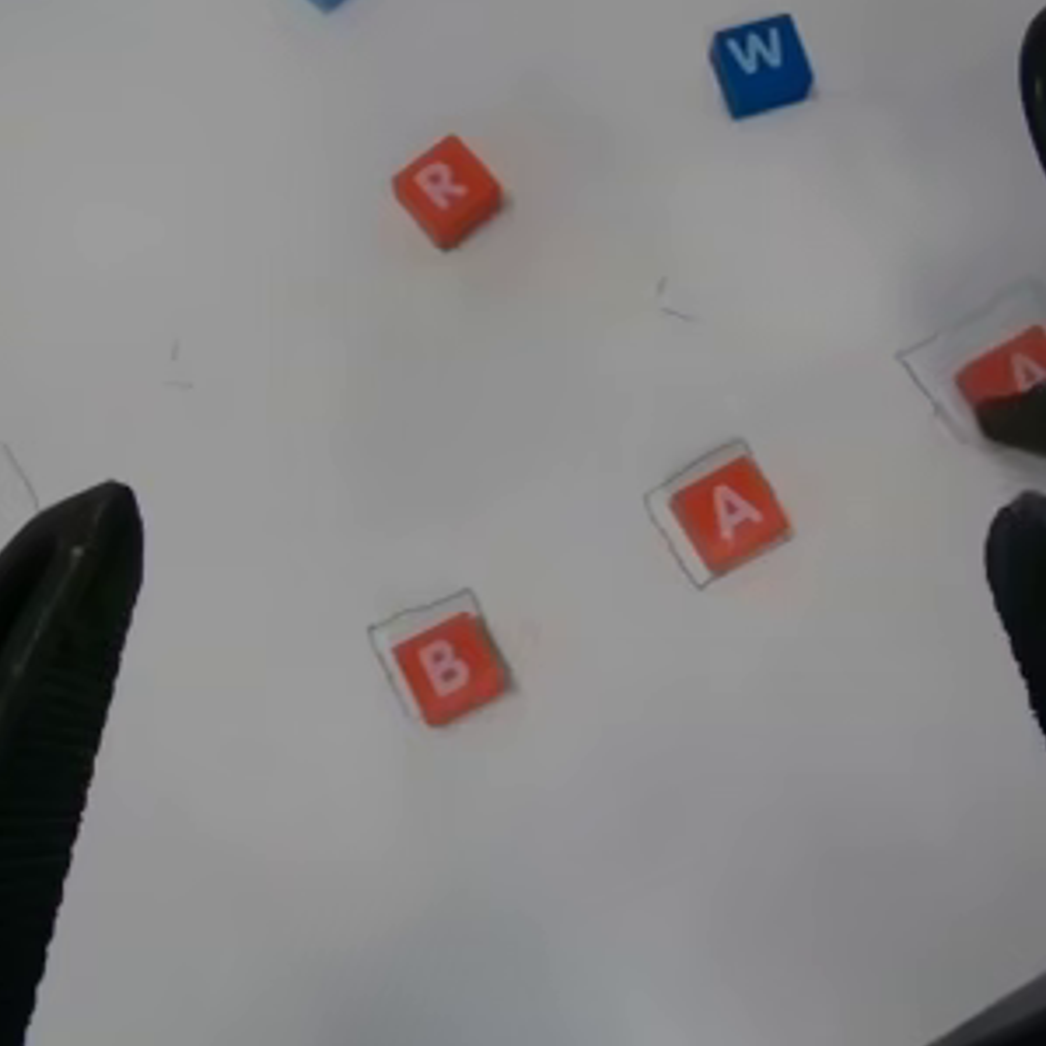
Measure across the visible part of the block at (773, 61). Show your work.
Real span ≈ 3.4 cm
Opposite edges: (717, 79), (804, 52)
Span in the image = √((804 - 717)² + (79 - 52)²) = 91 px
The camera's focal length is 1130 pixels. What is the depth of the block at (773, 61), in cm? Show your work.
Distance = focal length × real span / span in the image = 1130 × 3.4 / 91 = 42.2 cm
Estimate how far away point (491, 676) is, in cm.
38.6
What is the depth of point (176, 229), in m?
0.439
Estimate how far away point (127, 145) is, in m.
0.447
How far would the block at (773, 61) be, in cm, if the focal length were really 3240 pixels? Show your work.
Distance = focal length × real span / span in the image = 3240 × 3.4 / 91 = 121.1 cm
